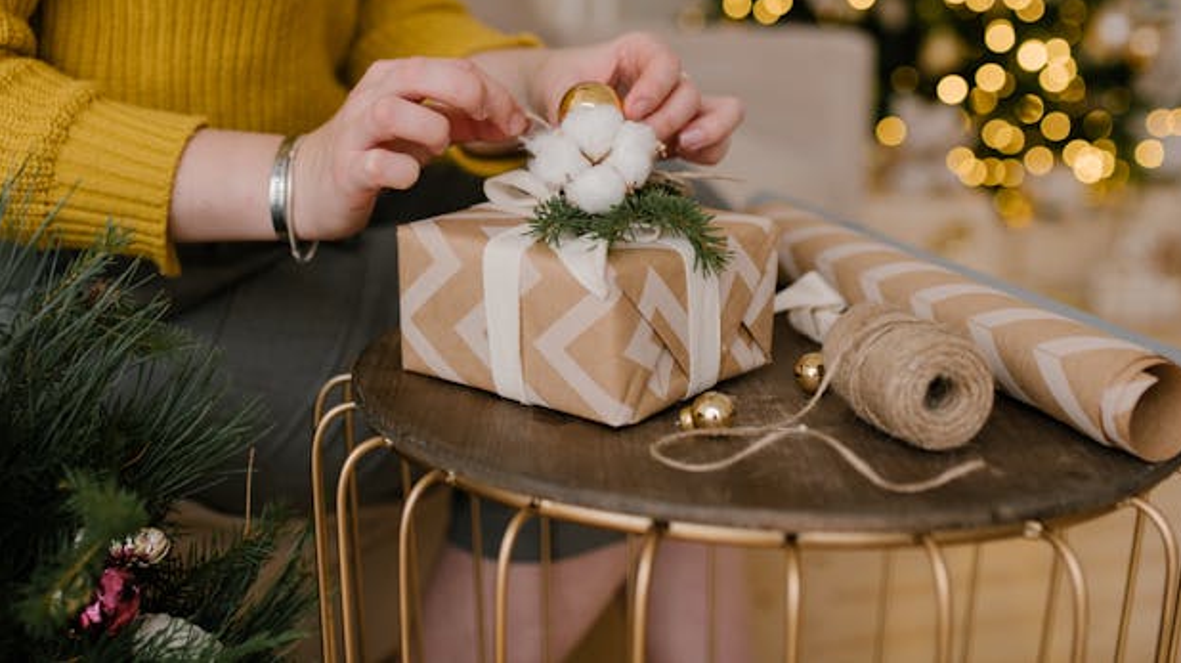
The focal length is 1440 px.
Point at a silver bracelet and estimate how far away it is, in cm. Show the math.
Position in the image: (285, 199)
Edges: (283, 136), (295, 260)
Size in pixels = sqrt((295 - 283)^2 + (260 - 136)^2) = 125 px
Actual size ≈ 6.7 cm
Depth = focal length * actual size / size in pixels = 1440 * 6.7 / 125 = 77.2 cm
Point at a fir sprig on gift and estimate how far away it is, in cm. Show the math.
Position in the image: (637, 222)
Edges: (534, 213), (725, 235)
Size in pixels = sqrt((725 - 534)^2 + (235 - 213)^2) = 192 px
Actual size ≈ 9.3 cm
Depth = focal length * actual size / size in pixels = 1440 * 9.3 / 192 = 69.8 cm
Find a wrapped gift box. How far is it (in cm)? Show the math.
Position in the image: (578, 320)
Edges: (402, 304), (769, 323)
Size in pixels = sqrt((769 - 402)^2 + (323 - 304)^2) = 367 px
Actual size ≈ 17.5 cm
Depth = focal length * actual size / size in pixels = 1440 * 17.5 / 367 = 68.7 cm
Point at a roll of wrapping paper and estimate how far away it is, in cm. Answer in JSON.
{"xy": [1009, 337], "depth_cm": 69.2}
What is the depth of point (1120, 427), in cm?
63.1
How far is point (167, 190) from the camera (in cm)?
77.3
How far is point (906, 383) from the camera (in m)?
0.64
